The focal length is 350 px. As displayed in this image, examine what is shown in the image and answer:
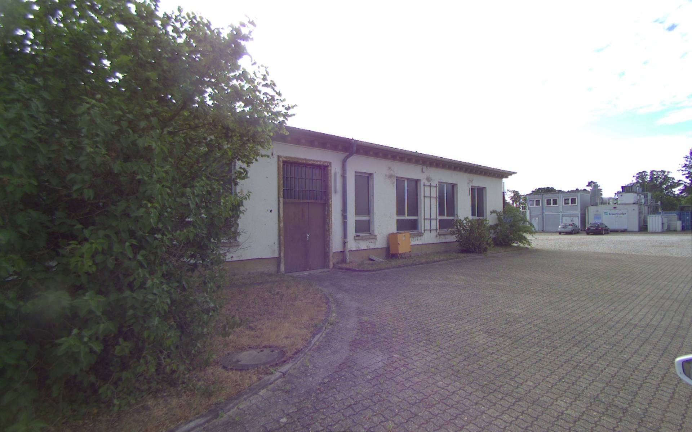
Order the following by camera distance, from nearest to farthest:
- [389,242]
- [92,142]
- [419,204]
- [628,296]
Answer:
[92,142]
[628,296]
[389,242]
[419,204]

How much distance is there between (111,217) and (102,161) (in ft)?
1.51

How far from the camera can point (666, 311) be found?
20.4 feet

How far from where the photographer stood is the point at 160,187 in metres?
3.17

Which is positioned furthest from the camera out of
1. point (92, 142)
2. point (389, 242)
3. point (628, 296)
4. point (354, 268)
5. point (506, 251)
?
point (506, 251)

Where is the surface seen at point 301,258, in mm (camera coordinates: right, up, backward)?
(-1476, -1211, -11174)

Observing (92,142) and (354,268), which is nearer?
(92,142)

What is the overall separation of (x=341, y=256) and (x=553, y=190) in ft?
173

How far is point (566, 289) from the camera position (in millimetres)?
7968

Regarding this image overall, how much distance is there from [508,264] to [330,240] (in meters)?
6.03

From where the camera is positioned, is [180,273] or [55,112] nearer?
[55,112]

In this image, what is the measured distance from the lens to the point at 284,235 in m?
10.7

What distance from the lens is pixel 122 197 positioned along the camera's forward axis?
3152 mm

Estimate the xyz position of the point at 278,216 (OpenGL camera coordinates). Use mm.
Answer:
(-2061, 69, -10385)

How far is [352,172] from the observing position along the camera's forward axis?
1261cm

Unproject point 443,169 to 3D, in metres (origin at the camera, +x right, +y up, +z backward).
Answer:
(4.39, 2.19, -16.50)

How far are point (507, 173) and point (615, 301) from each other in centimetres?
1499

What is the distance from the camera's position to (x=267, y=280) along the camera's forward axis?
909 centimetres

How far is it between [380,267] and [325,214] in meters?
2.45

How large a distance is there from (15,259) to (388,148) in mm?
11185

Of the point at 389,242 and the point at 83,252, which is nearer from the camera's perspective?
the point at 83,252

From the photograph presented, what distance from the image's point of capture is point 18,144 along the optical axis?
2521mm

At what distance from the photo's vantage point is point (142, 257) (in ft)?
10.0
